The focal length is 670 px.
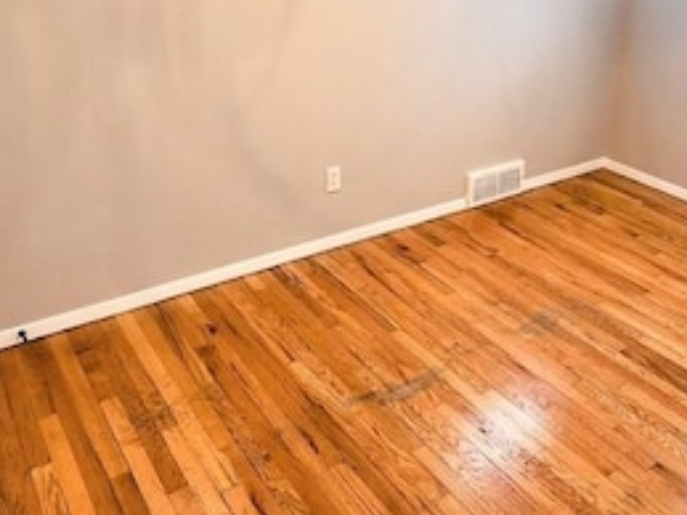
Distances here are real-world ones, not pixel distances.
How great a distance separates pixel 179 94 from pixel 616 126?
260 cm

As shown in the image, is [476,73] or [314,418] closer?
[314,418]

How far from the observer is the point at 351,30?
2.82m

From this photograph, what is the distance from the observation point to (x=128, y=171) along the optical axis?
2.65m

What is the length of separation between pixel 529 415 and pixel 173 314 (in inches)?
56.7

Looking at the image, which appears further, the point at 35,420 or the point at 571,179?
the point at 571,179

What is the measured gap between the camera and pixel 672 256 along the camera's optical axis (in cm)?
301

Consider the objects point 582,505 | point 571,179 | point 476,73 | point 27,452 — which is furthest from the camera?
point 571,179

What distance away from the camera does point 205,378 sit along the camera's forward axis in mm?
2451

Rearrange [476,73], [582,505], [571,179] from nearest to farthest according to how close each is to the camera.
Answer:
[582,505] → [476,73] → [571,179]

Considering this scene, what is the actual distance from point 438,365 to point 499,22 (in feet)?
5.84

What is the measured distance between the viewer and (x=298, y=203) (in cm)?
307

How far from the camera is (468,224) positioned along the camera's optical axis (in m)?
3.41

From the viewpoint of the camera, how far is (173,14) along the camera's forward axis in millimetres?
2465

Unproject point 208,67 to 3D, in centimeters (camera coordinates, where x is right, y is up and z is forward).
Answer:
(-48, 73, 260)

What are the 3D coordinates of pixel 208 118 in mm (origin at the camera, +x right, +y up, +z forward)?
(-494, 553, 2698)

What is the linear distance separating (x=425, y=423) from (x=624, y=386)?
0.72 m

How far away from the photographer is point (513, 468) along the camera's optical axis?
6.56 feet

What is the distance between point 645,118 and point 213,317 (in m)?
2.61

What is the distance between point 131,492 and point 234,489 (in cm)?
28

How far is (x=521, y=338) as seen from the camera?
2.54 m

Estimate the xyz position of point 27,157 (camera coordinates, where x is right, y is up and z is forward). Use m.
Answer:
(-1.03, 0.35, 2.46)

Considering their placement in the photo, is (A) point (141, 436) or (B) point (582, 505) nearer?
(B) point (582, 505)
